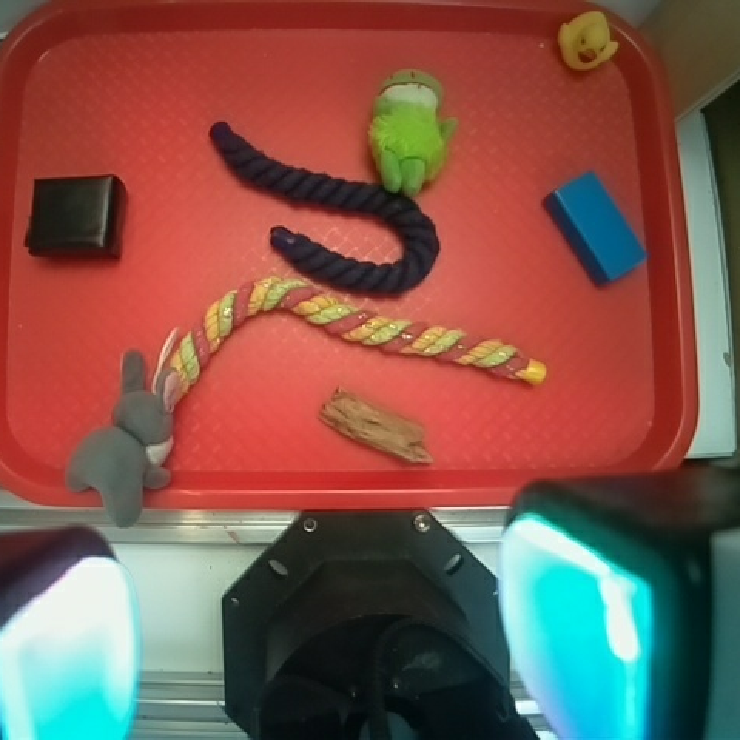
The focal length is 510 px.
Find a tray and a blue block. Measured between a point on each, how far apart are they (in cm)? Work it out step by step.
Tray: at (131, 94), depth ≈ 28.7 cm
Blue block: at (592, 227), depth ≈ 28.0 cm
Offset in the image plane ≈ 27.6 cm
Depth offset = 28.7 - 28.0 = 0.7 cm
Straight-line distance = √(offset in the image plane² + depth offset²) = √(27.6² + 0.7²) = 27.6 cm
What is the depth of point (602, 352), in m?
0.289
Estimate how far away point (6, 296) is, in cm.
27.8
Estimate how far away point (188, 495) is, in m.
0.265
